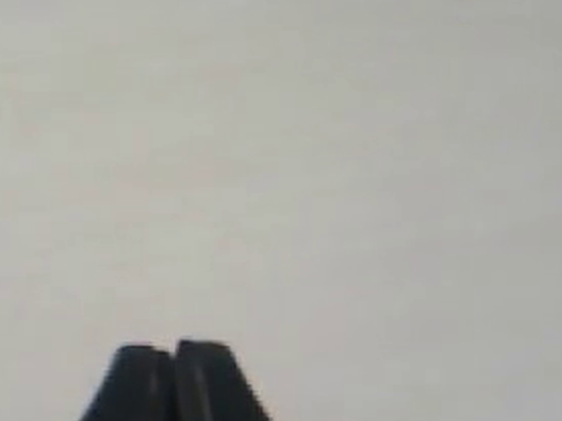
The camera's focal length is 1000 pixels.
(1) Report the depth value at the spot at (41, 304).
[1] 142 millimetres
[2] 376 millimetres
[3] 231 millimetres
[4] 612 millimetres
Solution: 2
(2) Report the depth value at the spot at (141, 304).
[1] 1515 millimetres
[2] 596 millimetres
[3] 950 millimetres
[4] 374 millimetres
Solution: 4
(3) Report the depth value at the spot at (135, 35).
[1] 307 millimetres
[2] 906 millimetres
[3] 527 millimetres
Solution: 3
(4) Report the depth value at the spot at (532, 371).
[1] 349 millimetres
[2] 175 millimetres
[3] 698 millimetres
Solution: 1
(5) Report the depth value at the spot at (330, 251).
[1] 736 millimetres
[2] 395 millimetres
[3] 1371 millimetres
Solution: 2
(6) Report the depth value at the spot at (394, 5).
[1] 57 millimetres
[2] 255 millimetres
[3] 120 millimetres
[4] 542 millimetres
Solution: 4
